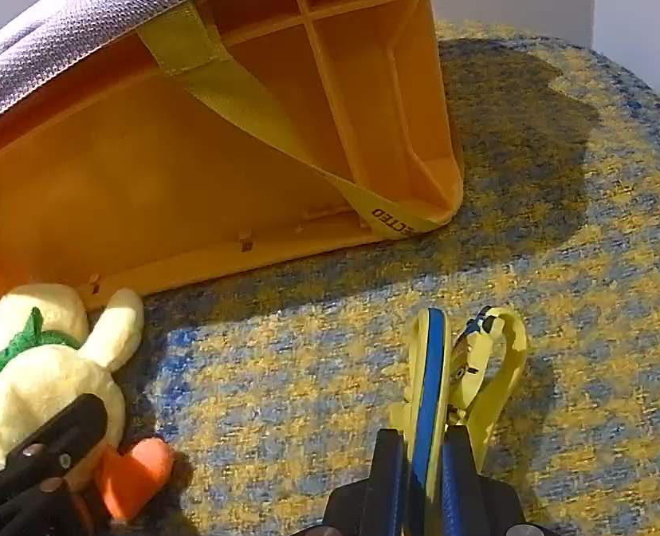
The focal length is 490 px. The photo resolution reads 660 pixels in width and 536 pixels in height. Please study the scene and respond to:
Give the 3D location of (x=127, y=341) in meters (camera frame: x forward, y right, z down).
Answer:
(0.215, -0.097, 0.032)

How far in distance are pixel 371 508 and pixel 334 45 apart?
0.431 ft

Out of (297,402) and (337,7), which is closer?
(337,7)

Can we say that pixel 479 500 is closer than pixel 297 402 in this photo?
Yes

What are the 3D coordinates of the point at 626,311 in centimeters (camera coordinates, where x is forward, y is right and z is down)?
(15.2, 10.6, 1.4)

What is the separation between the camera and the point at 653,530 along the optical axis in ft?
0.343

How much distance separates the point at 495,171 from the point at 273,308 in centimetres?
11.9

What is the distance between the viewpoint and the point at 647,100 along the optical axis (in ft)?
0.751

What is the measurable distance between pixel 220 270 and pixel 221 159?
55 mm

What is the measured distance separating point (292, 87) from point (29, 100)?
4.18 inches

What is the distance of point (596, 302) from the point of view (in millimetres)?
158

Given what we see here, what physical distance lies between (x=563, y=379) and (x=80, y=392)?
0.186 meters

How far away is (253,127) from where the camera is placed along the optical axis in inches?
6.35

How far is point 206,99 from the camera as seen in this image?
0.495 ft

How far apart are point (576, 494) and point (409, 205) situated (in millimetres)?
126

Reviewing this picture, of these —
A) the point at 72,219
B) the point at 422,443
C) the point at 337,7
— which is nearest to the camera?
the point at 422,443

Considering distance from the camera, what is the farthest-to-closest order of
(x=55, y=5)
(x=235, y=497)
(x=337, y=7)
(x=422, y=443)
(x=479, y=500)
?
1. (x=55, y=5)
2. (x=235, y=497)
3. (x=337, y=7)
4. (x=422, y=443)
5. (x=479, y=500)

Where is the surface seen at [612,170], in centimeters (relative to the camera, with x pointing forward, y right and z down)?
(19.7, 12.9, -4.9)

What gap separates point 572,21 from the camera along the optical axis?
1.173 feet

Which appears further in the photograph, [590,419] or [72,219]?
[72,219]

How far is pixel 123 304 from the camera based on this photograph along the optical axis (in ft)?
0.732

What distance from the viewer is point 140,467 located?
16.9 centimetres

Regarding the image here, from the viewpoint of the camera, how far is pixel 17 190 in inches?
7.92
